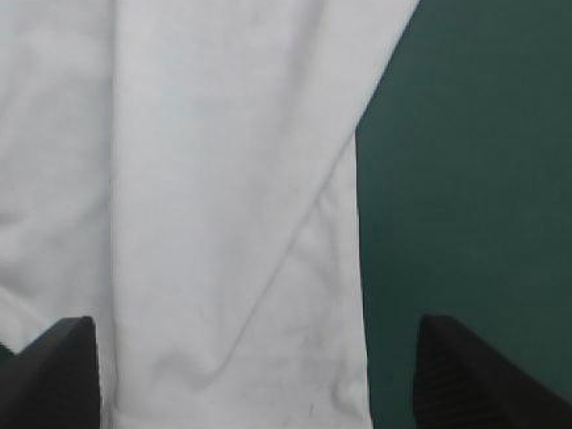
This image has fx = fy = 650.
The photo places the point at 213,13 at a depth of twenty-nine centimetres.
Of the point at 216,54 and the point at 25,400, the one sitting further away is the point at 216,54.
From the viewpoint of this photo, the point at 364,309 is twenty-nine centimetres away.
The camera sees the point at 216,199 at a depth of twenty-nine centimetres.
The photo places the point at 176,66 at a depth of twenty-nine centimetres.
